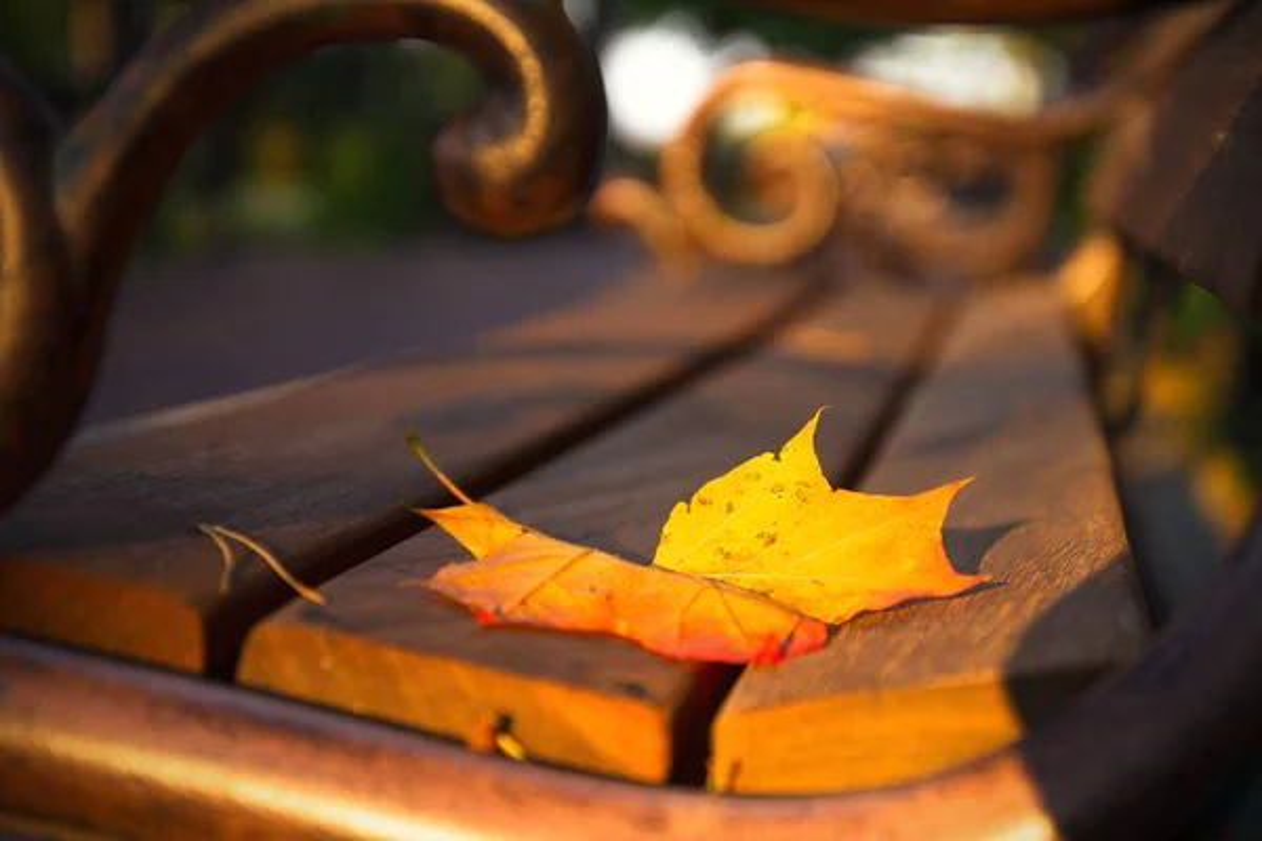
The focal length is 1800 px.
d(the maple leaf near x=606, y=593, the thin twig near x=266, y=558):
0.07m
